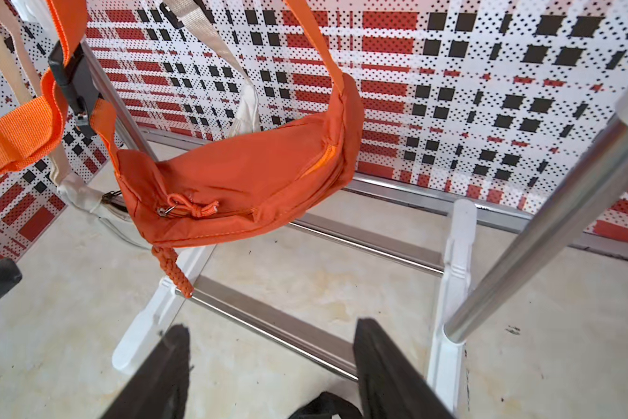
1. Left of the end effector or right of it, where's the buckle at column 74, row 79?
Left.
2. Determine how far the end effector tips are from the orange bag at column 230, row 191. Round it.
25 centimeters, roughly.
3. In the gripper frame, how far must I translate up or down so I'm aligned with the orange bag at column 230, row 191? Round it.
It's 8 centimeters down in the gripper's frame.
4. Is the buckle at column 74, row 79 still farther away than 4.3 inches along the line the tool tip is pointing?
Yes.
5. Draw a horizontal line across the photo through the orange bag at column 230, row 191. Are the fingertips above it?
No.
